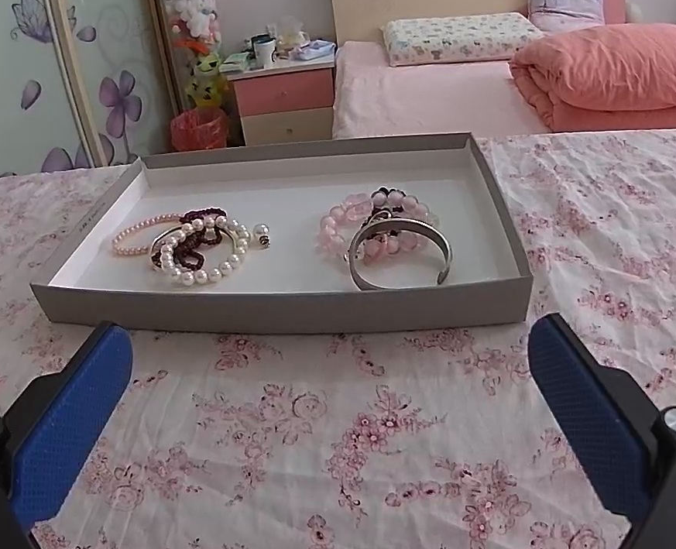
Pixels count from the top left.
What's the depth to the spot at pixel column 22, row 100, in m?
1.17
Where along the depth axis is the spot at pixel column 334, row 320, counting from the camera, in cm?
27
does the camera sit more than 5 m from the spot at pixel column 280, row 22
No.
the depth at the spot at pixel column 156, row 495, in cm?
20
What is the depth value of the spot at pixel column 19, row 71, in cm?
113
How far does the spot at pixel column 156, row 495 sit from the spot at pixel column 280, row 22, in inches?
90
